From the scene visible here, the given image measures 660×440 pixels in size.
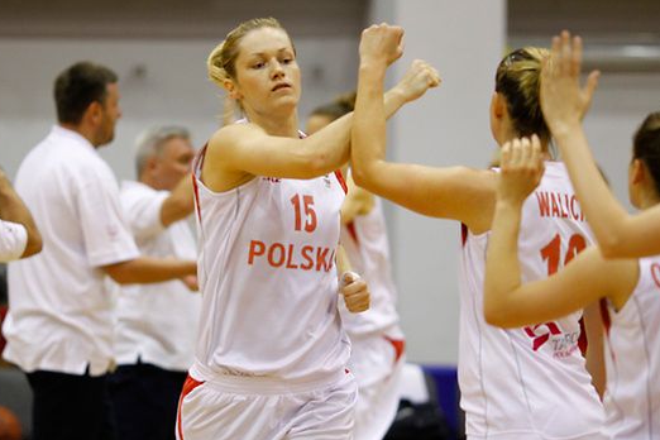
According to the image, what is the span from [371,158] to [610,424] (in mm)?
920

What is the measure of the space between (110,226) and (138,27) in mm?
7989

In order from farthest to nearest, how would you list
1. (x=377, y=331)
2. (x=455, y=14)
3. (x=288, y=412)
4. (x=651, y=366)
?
(x=455, y=14) > (x=377, y=331) > (x=288, y=412) > (x=651, y=366)

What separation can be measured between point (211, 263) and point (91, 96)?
456 cm

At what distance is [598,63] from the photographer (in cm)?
2004

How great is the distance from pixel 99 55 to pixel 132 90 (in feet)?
1.25

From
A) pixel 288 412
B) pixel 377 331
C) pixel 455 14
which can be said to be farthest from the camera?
pixel 455 14

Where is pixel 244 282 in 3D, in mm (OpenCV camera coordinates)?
(-249, 182, 7337)

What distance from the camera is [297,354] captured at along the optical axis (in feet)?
24.0

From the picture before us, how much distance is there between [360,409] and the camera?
1201cm

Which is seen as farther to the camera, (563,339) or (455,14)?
(455,14)

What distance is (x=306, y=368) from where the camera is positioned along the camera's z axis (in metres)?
7.36

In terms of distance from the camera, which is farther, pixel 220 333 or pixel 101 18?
pixel 101 18

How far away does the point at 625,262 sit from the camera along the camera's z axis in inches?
230

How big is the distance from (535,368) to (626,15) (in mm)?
13830

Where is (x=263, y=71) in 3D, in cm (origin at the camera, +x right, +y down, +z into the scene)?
(-20, -44, 745)

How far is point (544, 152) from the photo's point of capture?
693cm

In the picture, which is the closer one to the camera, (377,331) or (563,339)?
(563,339)

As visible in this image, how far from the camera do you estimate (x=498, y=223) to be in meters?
5.64

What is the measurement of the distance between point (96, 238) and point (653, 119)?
526 cm

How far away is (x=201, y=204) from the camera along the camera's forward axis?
24.5 feet

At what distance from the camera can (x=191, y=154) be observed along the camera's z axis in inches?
550

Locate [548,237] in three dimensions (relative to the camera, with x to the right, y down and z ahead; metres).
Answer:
(0.58, 0.05, 6.74)
